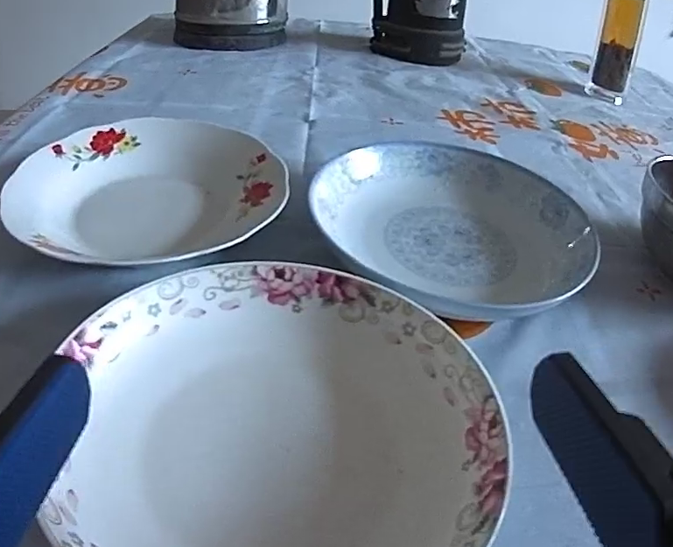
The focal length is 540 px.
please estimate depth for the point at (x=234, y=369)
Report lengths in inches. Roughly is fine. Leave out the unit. 9
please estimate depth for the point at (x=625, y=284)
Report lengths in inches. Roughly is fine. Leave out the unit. 13
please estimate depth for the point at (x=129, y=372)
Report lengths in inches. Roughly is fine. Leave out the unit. 8
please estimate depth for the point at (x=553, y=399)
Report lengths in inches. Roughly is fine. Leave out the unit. 4
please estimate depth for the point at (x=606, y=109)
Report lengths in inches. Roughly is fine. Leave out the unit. 24
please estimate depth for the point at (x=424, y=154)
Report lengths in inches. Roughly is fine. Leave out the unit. 15
